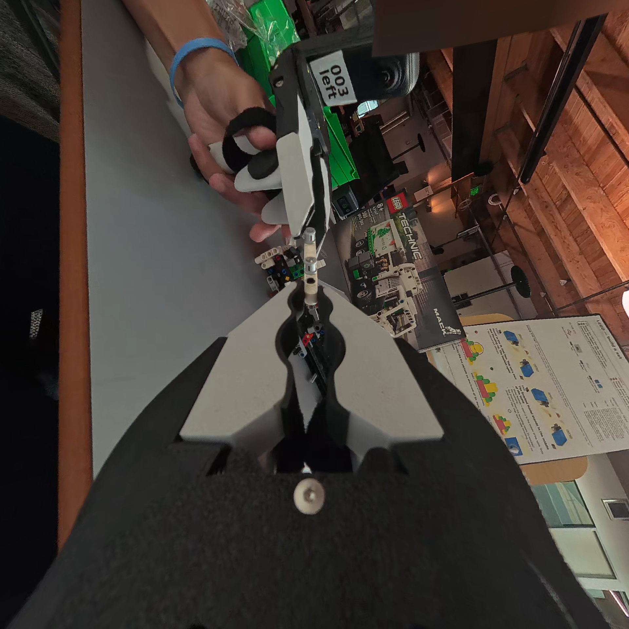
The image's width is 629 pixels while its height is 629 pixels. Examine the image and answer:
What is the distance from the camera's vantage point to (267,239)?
0.340 metres

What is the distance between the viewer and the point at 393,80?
20.7cm

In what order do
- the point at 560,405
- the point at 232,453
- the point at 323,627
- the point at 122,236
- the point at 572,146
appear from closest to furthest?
the point at 323,627 → the point at 232,453 → the point at 122,236 → the point at 560,405 → the point at 572,146

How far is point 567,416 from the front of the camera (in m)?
0.530

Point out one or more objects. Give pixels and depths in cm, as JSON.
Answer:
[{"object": "blue wristband", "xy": [198, 43], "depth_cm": 21.6}]

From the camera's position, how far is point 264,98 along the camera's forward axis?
0.708 ft

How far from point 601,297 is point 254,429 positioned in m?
6.499

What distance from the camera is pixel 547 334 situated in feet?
2.012

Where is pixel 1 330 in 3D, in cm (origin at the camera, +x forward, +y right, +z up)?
(22.9, -27.2, -1.4)

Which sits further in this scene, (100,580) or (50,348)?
(50,348)

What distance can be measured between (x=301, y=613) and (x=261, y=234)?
0.776ft

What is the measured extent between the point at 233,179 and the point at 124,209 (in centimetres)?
9.4

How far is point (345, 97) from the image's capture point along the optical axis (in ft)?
0.757

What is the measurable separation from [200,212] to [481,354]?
61.4 cm

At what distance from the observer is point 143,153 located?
207 mm

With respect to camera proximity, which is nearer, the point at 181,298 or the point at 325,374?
the point at 181,298

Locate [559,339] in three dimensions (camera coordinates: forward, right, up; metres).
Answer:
(0.610, 0.565, -0.058)

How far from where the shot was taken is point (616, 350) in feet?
2.016
